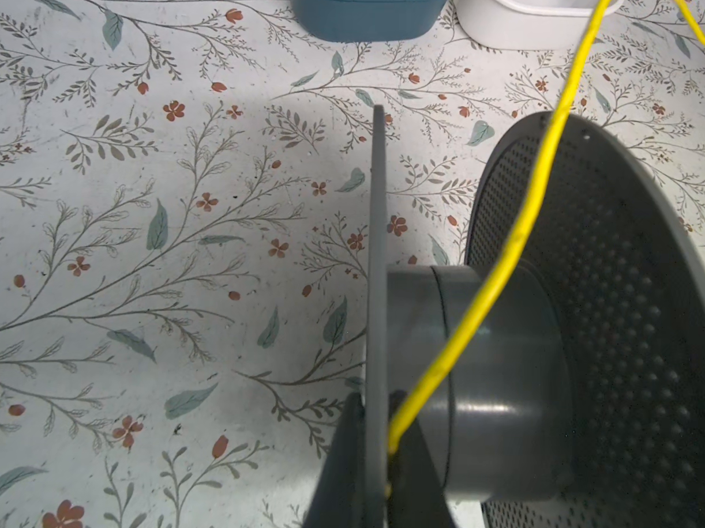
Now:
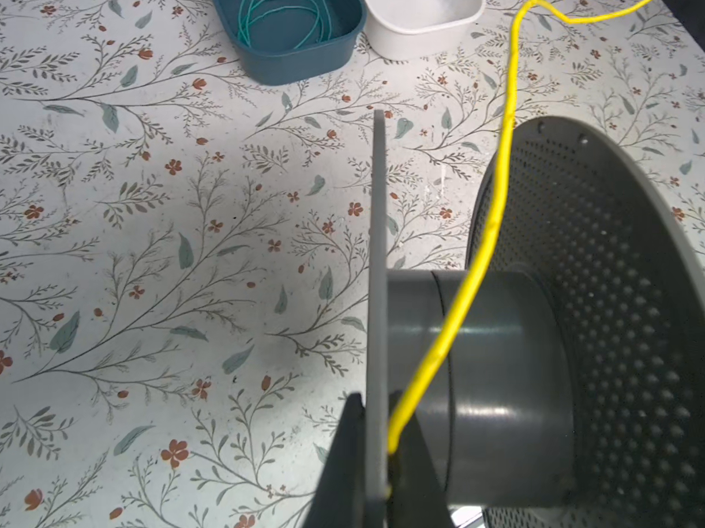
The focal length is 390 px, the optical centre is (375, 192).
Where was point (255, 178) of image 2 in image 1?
[274, 151]
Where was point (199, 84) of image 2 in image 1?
[233, 16]
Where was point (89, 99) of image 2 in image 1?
[93, 1]
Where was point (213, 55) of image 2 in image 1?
out of view
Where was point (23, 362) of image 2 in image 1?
out of view
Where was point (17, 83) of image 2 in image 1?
out of view
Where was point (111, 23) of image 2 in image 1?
out of view
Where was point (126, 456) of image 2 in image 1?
out of view
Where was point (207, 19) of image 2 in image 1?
out of view
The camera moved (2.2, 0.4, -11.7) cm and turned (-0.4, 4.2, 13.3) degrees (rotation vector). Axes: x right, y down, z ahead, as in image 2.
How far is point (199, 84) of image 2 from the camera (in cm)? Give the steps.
Match in image 1: (233, 16)
Lens distortion: small, but non-square pixels can throw off triangulation
Depth ≈ 46.0 cm
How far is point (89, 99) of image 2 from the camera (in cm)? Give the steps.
Match in image 1: (93, 1)
Lens distortion: small, but non-square pixels can throw off triangulation
Depth ≈ 42.8 cm
